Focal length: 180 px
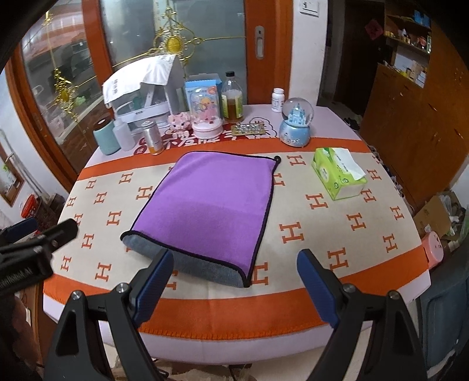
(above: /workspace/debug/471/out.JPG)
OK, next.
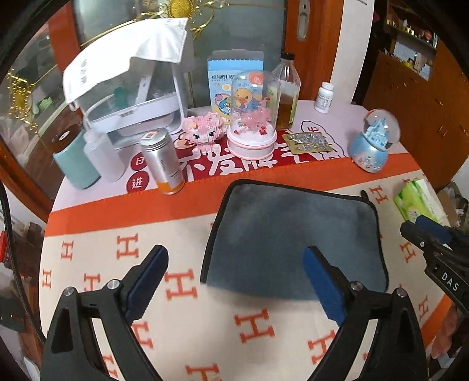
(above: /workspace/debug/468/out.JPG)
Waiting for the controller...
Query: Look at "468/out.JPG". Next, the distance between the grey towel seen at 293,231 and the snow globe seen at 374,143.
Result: 28.1 cm
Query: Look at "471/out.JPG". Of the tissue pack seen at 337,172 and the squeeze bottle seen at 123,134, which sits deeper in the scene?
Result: the squeeze bottle
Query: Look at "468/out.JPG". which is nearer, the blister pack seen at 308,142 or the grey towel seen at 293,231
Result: the grey towel
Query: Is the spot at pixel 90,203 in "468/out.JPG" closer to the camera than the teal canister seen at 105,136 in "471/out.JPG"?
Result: yes
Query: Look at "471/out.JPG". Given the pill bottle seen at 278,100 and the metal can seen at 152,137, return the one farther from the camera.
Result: the pill bottle
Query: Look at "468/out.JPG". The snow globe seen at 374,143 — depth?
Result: 29.8 cm
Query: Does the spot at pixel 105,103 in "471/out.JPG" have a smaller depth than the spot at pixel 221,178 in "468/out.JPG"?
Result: no
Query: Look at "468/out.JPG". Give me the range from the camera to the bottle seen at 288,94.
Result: 33.7 cm
